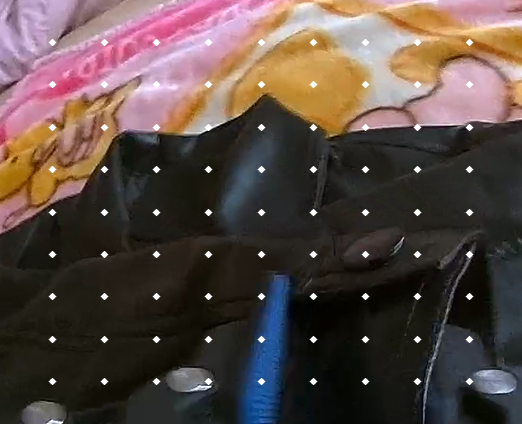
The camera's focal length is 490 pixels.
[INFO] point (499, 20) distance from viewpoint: 33.9 cm
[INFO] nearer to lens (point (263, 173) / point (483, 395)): Point (483, 395)
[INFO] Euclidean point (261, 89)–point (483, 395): 35.7 cm
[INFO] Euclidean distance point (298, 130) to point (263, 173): 3.9 cm
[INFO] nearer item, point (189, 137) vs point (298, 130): Point (298, 130)
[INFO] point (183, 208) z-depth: 29.9 cm
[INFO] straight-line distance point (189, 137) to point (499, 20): 27.1 cm
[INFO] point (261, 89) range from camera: 40.0 cm
